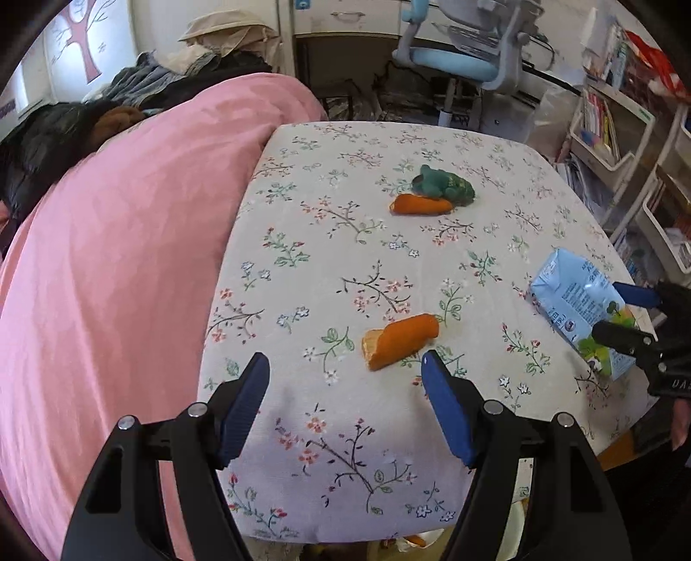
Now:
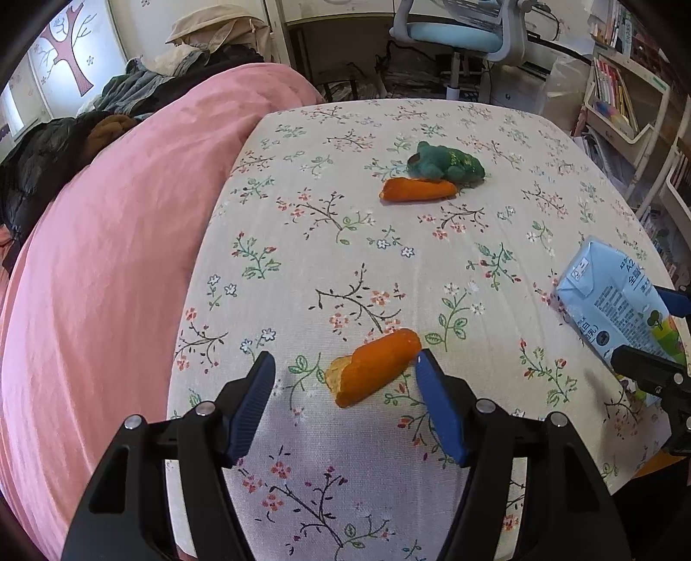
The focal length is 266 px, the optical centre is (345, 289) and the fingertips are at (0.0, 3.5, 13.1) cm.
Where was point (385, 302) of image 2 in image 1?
[398, 290]
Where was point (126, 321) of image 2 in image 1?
[158, 296]
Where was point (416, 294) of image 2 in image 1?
[421, 285]
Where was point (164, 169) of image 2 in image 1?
[192, 163]
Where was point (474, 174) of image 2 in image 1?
[466, 194]
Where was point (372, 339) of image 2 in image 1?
[391, 317]
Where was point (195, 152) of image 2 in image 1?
[221, 152]
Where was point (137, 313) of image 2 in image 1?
[170, 290]
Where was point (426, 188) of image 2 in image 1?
[427, 204]
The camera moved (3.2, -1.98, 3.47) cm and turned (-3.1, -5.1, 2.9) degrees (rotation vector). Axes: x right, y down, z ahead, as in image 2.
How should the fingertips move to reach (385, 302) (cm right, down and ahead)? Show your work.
In image 1: (398, 290)
Lens distortion: small
Without the rotation = (398, 290) rotated by (3.1, 5.1, -2.9) degrees = (423, 272)
Disparity in x = 423 − 385 = 38 px
Pixels from centre = 423 − 345 = 78 px
Depth = (focal length × move right − pixels from centre × move ahead) / disparity = (266 × 3.2 − 78 × 3.47) / 38 = (851.2 − 270.66) / 38 = 580.54 / 38 = 15.3 cm
Right of the camera = (x − centre x) × depth / focal length = (385 − 345) × 15.3 / 266 = 2.3 cm
Down from the camera = (y − centre y) × depth / focal length = (302 − 289) × 15.3 / 266 = 0.7 cm
Offset = (right, down, depth) − fingertips = (2.3, 0.7, 15.3) − (0.0, 3.5, 13.1) = (2.3, -2.8, 2.2) cm
If I closed now, would that point be between the fingertips? no
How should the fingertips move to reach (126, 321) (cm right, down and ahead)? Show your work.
In image 1: (158, 296)
Lens distortion: too large to triangulate
Estimated depth ≈ 14.0 cm
Right of the camera ≈ -15.5 cm
Down from the camera ≈ 2.2 cm
Offset = (right, down, depth) − fingertips = (-15.5, 2.2, 14.0) − (0.0, 3.5, 13.1) = (-15.5, -1.3, 0.9) cm
If I closed now, would that point be between the fingertips? no
